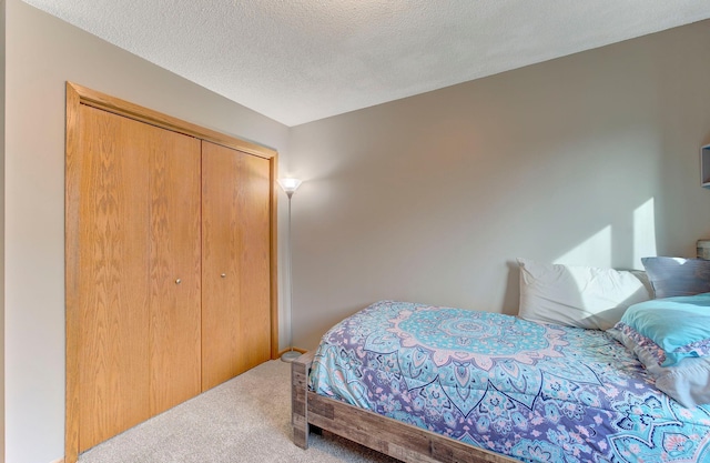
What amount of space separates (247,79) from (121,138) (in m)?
0.98

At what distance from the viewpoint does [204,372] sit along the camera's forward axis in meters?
2.48

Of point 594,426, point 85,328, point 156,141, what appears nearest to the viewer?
point 594,426

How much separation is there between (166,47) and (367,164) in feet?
5.65

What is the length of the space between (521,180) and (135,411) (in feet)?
10.4

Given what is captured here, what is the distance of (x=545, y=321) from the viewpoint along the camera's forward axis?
78.1 inches

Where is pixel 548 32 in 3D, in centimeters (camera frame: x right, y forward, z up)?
(119, 185, 122)

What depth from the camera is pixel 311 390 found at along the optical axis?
1.79m

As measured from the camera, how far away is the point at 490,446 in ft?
4.35

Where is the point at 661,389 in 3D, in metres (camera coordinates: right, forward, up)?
(1.15, 1.13, -0.59)

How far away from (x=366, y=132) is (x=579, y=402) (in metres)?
2.47

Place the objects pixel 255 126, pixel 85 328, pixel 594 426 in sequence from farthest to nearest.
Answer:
pixel 255 126
pixel 85 328
pixel 594 426

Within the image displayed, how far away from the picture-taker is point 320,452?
1766 millimetres

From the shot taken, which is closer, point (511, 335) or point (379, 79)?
point (511, 335)

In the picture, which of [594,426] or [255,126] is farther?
[255,126]

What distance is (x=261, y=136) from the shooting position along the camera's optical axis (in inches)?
118

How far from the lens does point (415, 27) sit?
1.78m

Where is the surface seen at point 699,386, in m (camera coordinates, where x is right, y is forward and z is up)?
(1.23, 1.08, -0.56)

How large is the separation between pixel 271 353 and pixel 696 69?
3.88 meters

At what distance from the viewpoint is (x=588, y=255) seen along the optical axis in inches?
80.7

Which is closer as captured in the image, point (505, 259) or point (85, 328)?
point (85, 328)

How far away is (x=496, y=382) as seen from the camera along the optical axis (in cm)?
133

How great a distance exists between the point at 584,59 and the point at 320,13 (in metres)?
1.79
